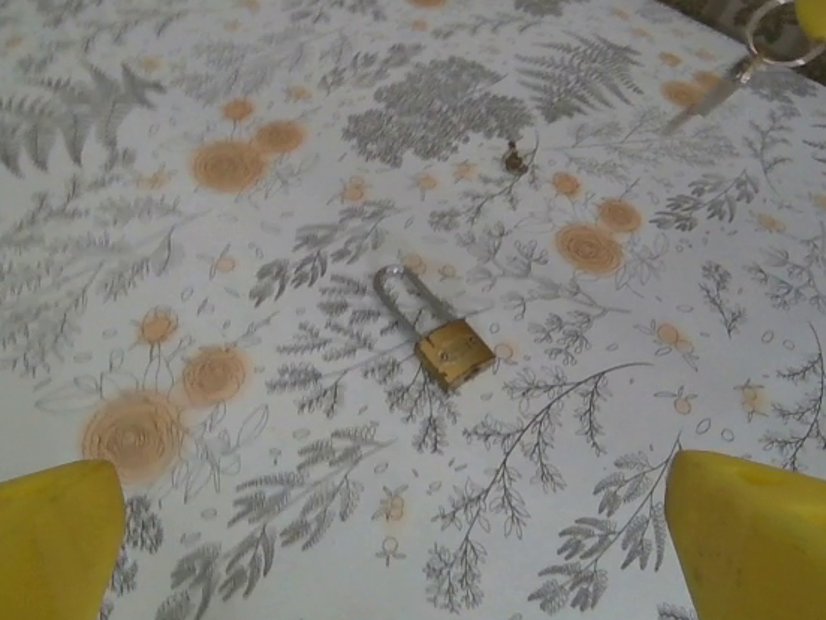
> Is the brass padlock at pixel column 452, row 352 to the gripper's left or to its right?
Right.
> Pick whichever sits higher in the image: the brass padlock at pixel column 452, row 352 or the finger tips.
The brass padlock at pixel column 452, row 352.
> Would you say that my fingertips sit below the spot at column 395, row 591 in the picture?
No.
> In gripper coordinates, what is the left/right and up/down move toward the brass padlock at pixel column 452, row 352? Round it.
Right by 3 centimetres, down by 8 centimetres.
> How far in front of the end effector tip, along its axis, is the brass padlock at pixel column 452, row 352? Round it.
Approx. 16 centimetres.
